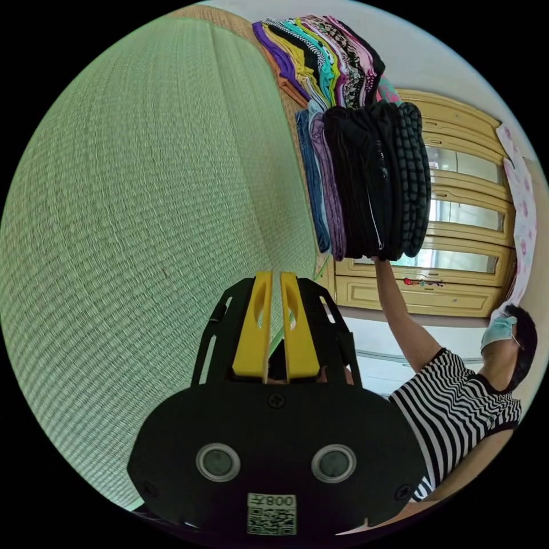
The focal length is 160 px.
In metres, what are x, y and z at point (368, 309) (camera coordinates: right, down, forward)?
(0.851, 0.282, 1.370)

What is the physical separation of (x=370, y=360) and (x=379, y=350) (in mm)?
214

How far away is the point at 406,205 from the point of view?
0.28m

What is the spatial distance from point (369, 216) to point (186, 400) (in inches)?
16.78

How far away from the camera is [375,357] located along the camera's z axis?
145.2 centimetres

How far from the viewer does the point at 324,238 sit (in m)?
0.42

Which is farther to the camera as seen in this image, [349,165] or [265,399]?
[349,165]

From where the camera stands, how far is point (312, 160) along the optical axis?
1.038 feet

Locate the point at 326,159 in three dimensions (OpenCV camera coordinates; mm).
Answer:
(112, -276, 300)

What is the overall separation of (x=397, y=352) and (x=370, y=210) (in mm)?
1659

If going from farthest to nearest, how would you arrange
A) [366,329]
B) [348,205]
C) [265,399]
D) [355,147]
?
[366,329], [348,205], [355,147], [265,399]

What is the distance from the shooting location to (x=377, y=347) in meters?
1.39

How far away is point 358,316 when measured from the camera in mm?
1357

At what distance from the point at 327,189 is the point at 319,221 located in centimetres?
8.5

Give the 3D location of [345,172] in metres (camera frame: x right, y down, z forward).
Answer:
(0.156, -0.247, 0.305)

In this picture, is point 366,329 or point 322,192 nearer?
point 322,192

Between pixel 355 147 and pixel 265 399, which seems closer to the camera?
pixel 265 399

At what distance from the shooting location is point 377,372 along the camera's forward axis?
153.9cm

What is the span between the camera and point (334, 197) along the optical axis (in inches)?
13.87

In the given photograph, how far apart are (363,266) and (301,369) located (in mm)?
1300

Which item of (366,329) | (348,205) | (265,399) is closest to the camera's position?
(265,399)

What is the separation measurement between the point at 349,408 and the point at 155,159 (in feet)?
0.64

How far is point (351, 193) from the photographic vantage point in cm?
32.5
